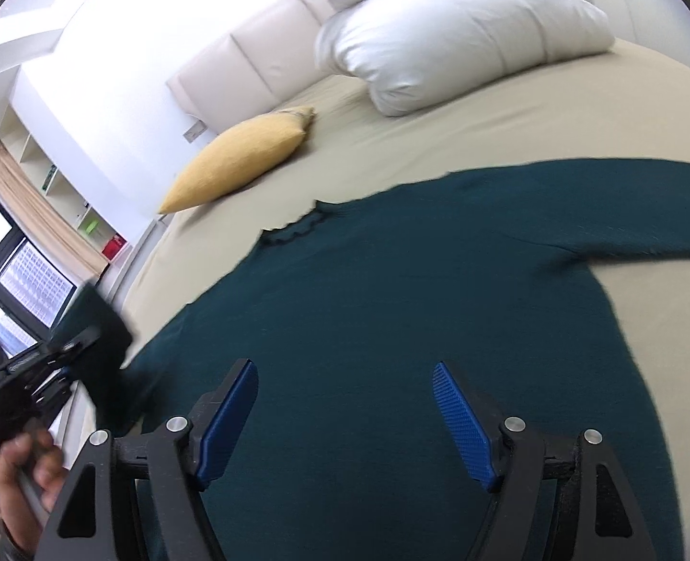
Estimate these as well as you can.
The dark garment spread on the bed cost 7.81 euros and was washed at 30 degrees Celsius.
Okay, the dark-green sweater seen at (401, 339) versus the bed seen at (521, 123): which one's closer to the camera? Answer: the dark-green sweater
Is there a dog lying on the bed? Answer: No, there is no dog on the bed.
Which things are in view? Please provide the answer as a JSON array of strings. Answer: ["bed", "padded headboard", "dark green garment", "yellow cushion", "white pillow", "window", "curtain", "shelves", "hand", "grippers"]
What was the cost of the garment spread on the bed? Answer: The garment cost 7.81 euros.
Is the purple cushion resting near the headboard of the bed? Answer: The cushion near the headboard is yellow rather than purple.
